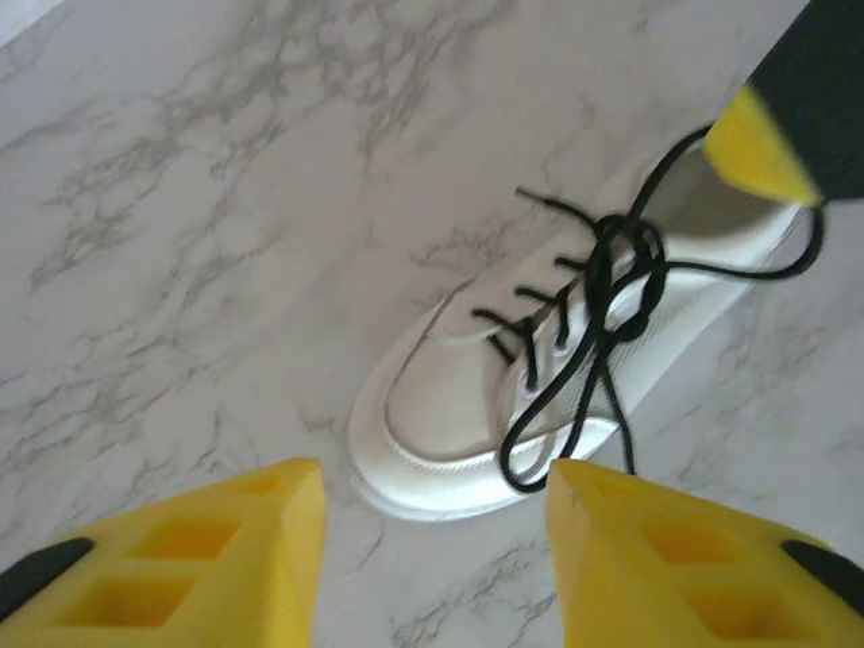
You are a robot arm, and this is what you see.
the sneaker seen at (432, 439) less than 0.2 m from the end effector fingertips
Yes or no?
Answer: Yes
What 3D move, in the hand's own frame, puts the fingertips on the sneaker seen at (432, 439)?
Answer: Left: 0.002 m / down: 0.064 m / forward: 0.083 m
